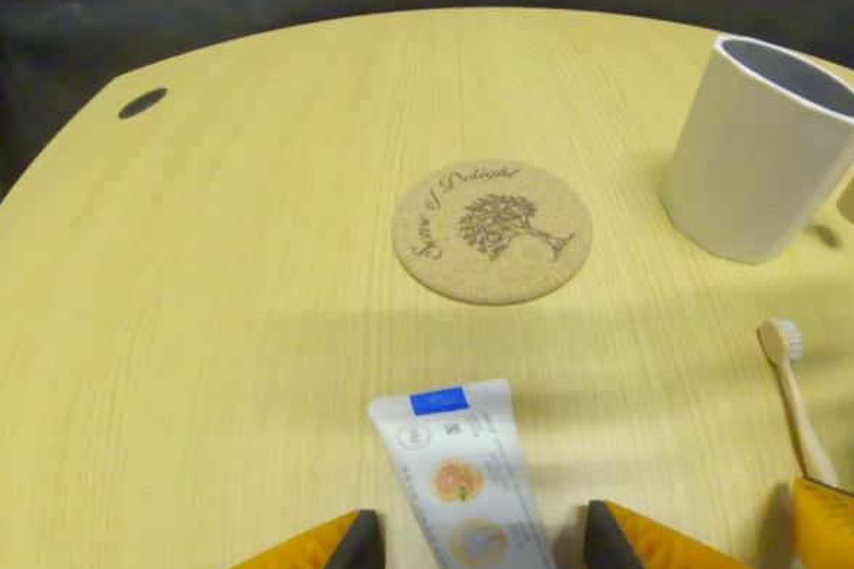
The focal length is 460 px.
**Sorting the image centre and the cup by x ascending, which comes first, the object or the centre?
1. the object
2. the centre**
2

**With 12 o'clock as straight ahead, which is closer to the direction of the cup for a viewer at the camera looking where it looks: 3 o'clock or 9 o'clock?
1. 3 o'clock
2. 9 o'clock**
1

